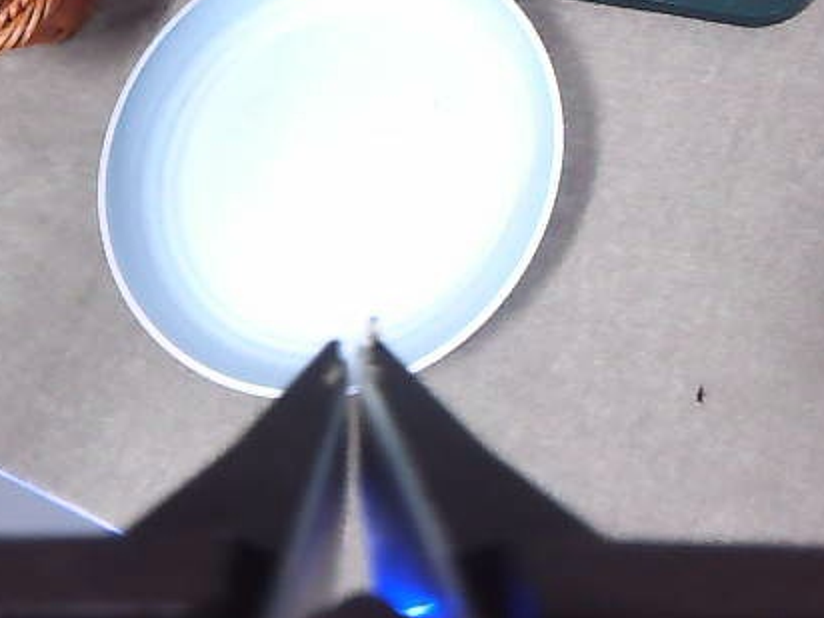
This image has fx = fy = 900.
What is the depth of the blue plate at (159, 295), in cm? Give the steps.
Physical span ~ 20.1 cm
Edge pixels: (99, 204), (563, 117)
Span in pixels = sqrt((563 - 99)**2 + (204 - 117)**2) = 472 px
Depth = focal length * physical span / span in pixels = 900 * 20.1 / 472 = 38.3 cm
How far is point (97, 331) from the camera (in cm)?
40.2
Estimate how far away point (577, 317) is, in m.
0.342
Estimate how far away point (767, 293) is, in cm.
32.5
